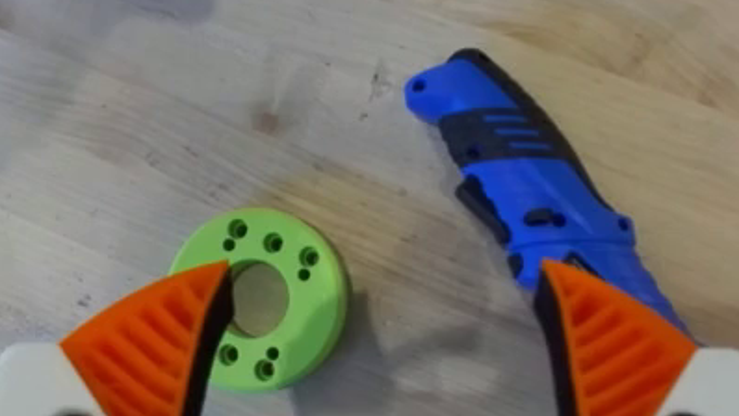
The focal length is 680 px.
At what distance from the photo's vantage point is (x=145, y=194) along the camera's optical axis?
35.7 cm

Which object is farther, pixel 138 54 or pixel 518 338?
pixel 138 54

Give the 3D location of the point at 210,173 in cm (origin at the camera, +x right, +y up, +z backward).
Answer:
(-8.3, 1.8, -35.4)

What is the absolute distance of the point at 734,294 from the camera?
1.017 ft

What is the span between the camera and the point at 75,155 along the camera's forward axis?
1.203 ft

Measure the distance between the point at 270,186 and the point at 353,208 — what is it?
0.148 feet

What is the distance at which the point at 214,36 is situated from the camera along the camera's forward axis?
0.368 meters

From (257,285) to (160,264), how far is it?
0.056m

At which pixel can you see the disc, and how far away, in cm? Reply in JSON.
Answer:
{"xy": [260, 301], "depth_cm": 33.2}

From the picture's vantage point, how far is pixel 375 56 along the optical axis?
353 millimetres

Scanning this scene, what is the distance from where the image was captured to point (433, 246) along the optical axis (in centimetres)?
33.3

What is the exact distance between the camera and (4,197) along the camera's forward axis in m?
0.368

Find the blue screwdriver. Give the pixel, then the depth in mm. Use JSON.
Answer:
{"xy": [530, 181], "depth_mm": 289}

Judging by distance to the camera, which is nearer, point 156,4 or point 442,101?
point 442,101

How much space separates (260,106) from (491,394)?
0.186 metres

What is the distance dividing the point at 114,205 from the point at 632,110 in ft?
0.875

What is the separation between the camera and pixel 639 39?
336mm

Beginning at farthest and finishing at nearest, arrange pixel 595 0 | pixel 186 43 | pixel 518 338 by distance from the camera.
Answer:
pixel 186 43 → pixel 595 0 → pixel 518 338

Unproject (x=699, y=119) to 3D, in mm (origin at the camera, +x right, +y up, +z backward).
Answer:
(156, 42, -326)
